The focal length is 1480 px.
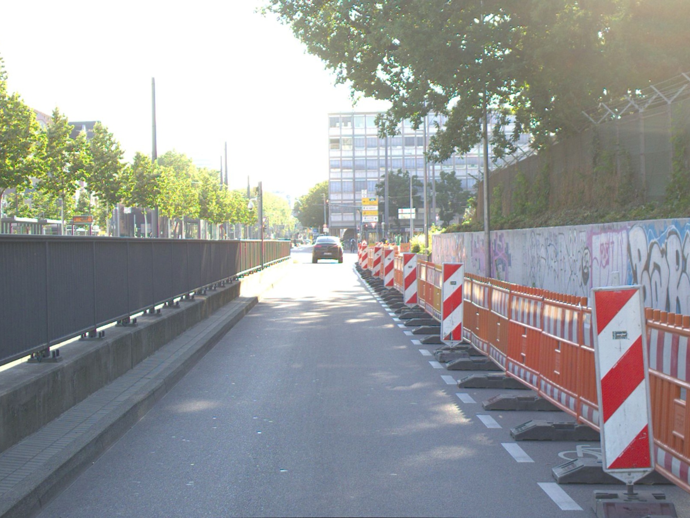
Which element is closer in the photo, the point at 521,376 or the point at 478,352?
the point at 521,376

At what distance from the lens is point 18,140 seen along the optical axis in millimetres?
40153

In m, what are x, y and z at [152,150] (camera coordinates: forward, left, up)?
(70.43, 9.18, 5.15)

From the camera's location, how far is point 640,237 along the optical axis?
22.4 meters

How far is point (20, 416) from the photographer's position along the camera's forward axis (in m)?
9.60

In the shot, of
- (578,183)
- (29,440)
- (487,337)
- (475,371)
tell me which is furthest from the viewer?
(578,183)

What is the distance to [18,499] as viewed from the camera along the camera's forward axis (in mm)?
8033

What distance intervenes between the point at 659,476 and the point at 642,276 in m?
14.4

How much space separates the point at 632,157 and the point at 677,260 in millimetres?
11829

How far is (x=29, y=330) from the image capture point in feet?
35.5

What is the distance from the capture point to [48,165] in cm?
4052

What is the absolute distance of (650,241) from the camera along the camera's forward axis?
21835 mm

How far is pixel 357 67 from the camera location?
49.1 metres

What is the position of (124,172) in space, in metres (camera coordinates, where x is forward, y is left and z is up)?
(60.44, 9.02, 3.50)

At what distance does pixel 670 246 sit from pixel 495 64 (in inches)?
648

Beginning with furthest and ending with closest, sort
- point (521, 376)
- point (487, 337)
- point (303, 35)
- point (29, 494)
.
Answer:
point (303, 35) > point (487, 337) > point (521, 376) > point (29, 494)

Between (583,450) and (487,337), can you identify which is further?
(487,337)

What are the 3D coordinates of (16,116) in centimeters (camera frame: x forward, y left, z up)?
(4051, 901, 388)

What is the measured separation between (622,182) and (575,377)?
2067 cm

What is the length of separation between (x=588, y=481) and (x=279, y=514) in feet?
5.97

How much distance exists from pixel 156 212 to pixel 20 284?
60.5m

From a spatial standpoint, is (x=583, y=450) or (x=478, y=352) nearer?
(x=583, y=450)

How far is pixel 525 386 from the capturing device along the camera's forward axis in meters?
15.9
